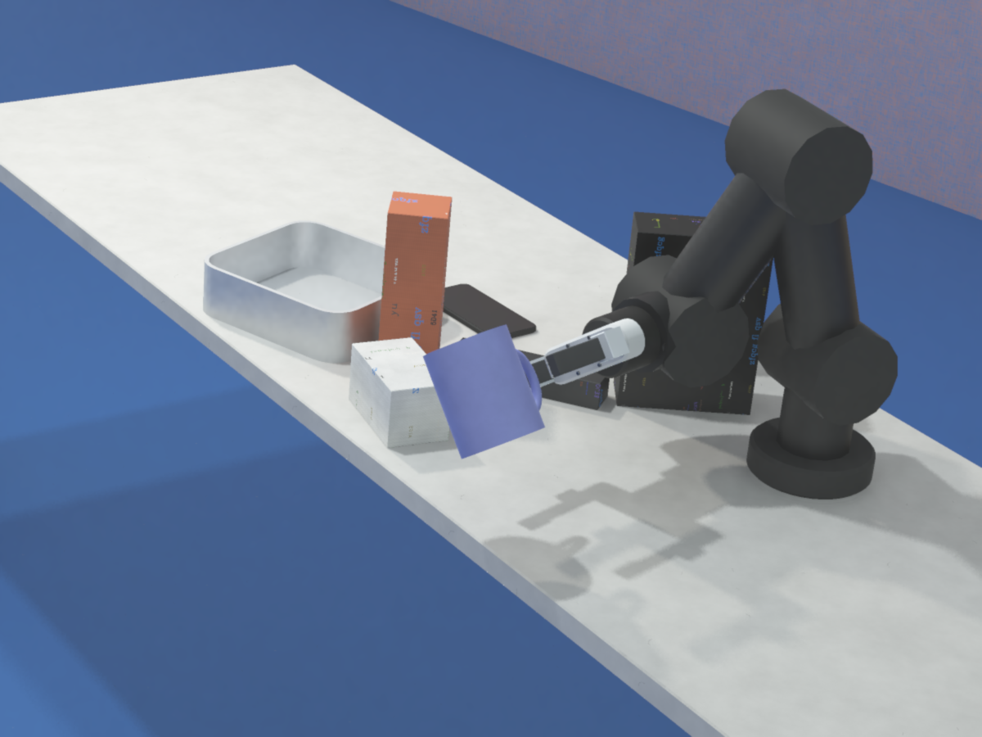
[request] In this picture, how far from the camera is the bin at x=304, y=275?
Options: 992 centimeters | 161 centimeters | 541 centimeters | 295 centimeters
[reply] 295 centimeters
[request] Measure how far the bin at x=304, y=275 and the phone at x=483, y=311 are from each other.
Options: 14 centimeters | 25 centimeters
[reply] 25 centimeters
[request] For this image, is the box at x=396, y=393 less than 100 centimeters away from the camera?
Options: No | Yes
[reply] No
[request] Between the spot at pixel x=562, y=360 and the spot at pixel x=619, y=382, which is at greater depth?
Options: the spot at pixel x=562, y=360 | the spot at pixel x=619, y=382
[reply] the spot at pixel x=619, y=382
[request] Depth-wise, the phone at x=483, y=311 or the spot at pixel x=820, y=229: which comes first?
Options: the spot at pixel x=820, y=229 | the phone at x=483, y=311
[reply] the spot at pixel x=820, y=229
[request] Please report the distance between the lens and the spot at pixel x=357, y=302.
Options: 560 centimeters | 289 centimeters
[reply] 289 centimeters
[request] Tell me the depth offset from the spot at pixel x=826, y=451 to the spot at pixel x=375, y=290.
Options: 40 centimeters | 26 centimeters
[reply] 40 centimeters
